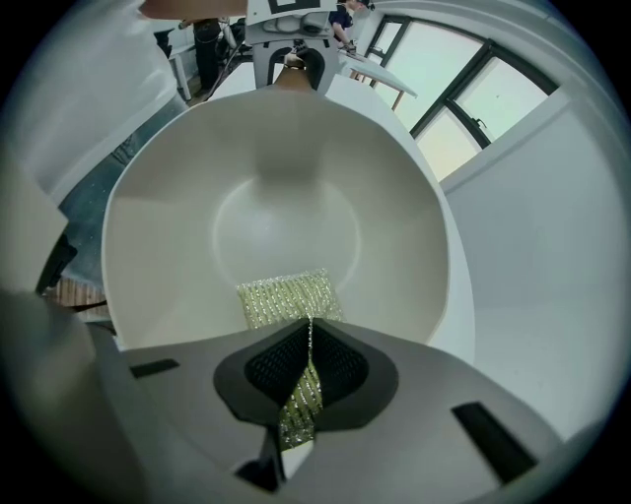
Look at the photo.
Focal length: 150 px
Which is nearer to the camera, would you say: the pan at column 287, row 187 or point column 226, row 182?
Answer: point column 226, row 182
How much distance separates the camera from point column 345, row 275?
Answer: 7 in
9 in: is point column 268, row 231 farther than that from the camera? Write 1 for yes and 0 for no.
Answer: 0
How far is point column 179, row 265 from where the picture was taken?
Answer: 4 in
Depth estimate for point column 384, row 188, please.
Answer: 7 in
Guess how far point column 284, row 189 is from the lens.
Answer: 8 in
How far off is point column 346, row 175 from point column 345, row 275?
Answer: 6 in
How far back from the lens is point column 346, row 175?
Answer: 8 in
